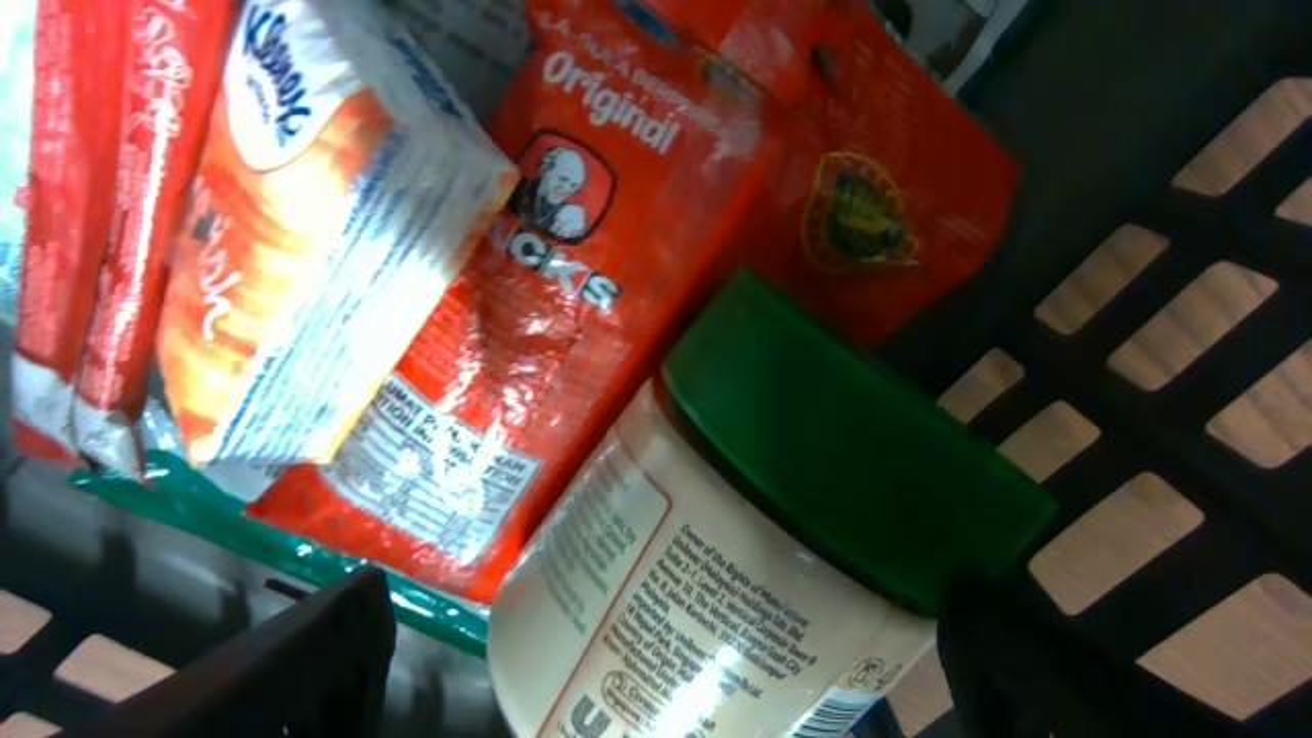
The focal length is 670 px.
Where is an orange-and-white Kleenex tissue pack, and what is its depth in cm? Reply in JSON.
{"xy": [357, 181], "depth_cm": 9.4}
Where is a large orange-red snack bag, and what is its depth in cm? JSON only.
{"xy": [548, 331], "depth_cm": 12.0}
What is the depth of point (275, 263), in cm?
9.9
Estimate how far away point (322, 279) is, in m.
0.100
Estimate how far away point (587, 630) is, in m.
0.102
